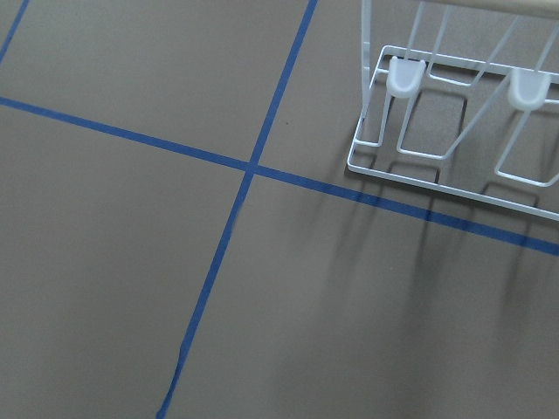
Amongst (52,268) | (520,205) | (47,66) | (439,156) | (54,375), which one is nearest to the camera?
(520,205)

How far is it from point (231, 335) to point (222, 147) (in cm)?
19.5

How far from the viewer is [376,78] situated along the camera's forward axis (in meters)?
0.409

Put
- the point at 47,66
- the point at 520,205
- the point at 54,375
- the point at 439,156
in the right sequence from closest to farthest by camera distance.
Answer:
the point at 520,205 < the point at 439,156 < the point at 54,375 < the point at 47,66

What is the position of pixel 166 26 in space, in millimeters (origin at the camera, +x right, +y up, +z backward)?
(-138, 220, -489)

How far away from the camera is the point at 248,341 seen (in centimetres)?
38.4

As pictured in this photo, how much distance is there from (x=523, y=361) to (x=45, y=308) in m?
0.469

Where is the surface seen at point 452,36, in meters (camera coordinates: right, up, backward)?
(0.173, 0.173, -0.406)

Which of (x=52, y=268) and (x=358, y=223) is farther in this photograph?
(x=52, y=268)

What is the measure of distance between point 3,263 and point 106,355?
17.5 centimetres

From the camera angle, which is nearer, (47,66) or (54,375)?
(54,375)

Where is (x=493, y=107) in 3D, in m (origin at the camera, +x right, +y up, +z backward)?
(0.201, 0.095, -0.380)

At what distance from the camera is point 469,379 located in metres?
0.337

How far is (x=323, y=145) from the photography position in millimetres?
411

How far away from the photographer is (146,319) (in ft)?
1.349

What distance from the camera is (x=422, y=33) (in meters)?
0.414

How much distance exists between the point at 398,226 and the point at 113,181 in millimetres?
313

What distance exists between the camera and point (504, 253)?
35.2cm

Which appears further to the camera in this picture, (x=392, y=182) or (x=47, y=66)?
(x=47, y=66)

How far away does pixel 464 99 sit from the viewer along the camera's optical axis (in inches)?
15.24

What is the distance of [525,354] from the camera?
0.332m

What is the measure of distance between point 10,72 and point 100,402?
430mm

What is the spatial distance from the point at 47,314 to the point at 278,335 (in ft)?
0.843
